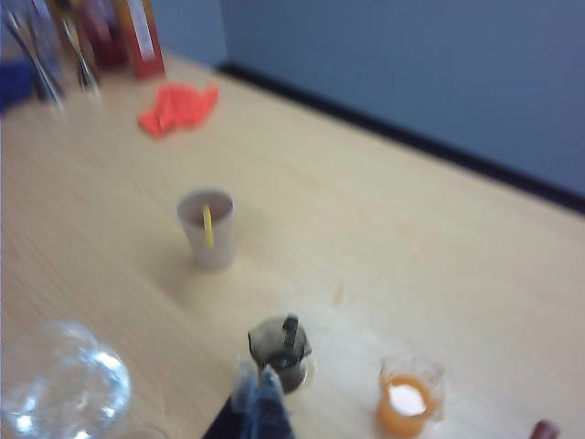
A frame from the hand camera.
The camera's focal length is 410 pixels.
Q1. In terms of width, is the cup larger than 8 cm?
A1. no

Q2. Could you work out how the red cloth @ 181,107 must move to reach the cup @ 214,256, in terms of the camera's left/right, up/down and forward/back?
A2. 12.7 cm right / 27.6 cm down / 30.3 cm back

